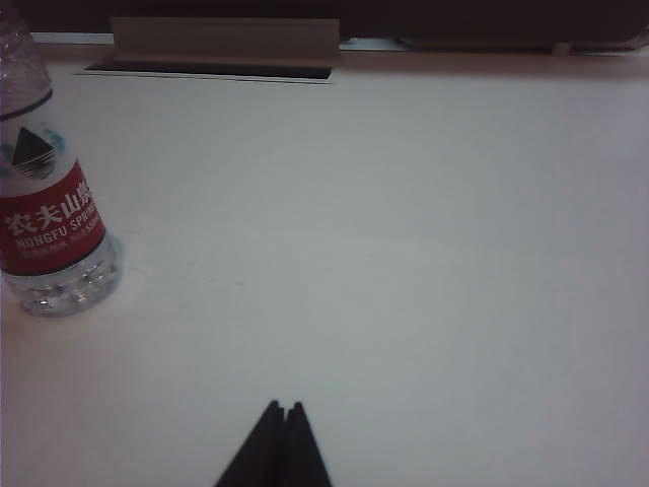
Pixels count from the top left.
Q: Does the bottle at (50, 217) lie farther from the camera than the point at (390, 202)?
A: No
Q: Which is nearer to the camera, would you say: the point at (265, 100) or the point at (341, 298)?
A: The point at (341, 298)
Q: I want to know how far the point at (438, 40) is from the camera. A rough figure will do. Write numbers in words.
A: Twenty-eight inches
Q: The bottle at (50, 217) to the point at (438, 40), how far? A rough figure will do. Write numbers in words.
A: Twenty-five inches
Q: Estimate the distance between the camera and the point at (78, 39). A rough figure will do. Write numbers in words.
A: Thirty-three inches
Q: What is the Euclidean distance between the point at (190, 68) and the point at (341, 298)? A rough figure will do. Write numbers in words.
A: Twenty-one inches
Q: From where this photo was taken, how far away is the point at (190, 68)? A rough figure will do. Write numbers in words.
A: Twenty-seven inches
